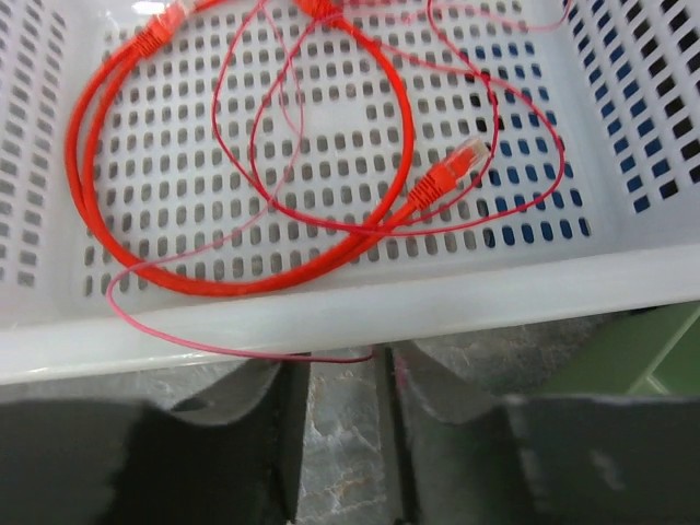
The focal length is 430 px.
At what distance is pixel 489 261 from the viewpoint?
0.208 m

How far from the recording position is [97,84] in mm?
239

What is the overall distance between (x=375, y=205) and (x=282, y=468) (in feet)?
0.504

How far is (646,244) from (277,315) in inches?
6.86

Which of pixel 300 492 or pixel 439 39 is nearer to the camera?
pixel 300 492

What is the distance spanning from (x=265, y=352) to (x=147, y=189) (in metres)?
0.166

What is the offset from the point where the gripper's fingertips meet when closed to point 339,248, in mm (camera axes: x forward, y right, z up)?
(53, -2, 28)

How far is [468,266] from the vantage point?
0.690ft

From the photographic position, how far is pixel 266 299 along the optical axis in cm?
10.5

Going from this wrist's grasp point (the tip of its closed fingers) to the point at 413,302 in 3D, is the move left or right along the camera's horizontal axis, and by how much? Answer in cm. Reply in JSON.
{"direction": "right", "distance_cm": 1.8}

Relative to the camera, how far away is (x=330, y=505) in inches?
7.41

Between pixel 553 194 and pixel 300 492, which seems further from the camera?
pixel 553 194

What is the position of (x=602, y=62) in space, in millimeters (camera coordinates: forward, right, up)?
(209, 126, 99)

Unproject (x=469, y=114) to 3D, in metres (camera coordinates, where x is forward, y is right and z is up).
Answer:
(0.230, 0.066, 0.081)

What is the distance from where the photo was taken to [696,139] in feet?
0.548

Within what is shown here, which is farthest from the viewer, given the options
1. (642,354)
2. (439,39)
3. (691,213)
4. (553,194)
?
(439,39)

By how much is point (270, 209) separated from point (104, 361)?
0.436 ft

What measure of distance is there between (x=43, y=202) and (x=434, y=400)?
227 mm

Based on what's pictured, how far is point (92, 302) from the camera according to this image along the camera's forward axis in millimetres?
215

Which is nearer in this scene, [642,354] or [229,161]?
[642,354]

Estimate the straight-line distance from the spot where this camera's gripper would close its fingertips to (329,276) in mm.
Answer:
70

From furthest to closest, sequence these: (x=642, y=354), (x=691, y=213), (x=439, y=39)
(x=439, y=39)
(x=691, y=213)
(x=642, y=354)

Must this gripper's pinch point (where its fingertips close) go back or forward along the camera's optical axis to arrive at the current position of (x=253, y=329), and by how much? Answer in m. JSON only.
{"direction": "back", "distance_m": 0.047}

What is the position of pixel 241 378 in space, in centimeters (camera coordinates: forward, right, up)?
(8.9, -2.2, -2.4)

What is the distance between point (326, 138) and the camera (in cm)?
23.0

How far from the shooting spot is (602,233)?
20.4 cm

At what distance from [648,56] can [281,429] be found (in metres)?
0.216
